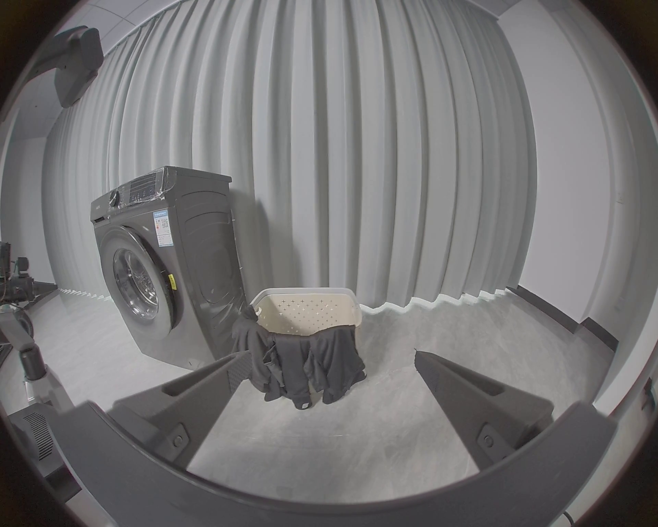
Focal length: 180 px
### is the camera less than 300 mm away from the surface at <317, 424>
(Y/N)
N.

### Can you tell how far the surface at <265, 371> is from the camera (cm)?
47.7 cm.

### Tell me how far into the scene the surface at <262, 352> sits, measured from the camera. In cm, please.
47.1 cm.

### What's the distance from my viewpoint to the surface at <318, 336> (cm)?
48.8 cm.

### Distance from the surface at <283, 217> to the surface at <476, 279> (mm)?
1442 mm.

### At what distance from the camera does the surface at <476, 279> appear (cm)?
112.0 cm.

